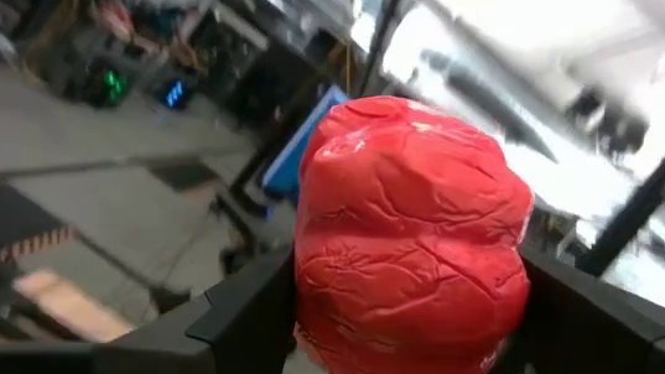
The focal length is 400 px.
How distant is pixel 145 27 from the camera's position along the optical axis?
4.63 m

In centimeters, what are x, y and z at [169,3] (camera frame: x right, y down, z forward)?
(-187.4, -212.0, 476.2)

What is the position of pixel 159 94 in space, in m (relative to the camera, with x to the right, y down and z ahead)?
(-2.122, -1.135, 5.089)

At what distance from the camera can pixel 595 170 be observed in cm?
381.3

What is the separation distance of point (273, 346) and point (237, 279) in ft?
0.06

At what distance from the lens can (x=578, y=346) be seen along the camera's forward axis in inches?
2.70

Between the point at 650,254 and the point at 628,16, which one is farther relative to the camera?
the point at 650,254

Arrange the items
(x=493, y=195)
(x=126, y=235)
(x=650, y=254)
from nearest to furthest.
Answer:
(x=493, y=195), (x=126, y=235), (x=650, y=254)

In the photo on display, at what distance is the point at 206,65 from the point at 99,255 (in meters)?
3.29

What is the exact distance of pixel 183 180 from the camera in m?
4.08

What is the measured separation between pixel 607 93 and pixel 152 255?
12.019 feet

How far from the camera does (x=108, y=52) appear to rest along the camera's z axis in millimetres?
4063

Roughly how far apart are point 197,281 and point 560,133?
357.1cm

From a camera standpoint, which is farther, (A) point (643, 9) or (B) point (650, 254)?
(B) point (650, 254)

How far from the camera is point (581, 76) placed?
10.476 feet

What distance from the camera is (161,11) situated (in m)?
4.77

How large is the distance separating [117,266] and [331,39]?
3.56m

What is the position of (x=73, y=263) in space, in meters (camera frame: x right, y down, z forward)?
(-1.335, 0.395, 2.148)

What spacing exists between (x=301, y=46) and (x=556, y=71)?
2852mm

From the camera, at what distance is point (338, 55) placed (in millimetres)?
4851

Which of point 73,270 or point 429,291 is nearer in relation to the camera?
point 429,291

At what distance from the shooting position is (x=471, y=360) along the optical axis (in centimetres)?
8.6

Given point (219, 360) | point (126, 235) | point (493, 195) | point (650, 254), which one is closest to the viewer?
point (219, 360)
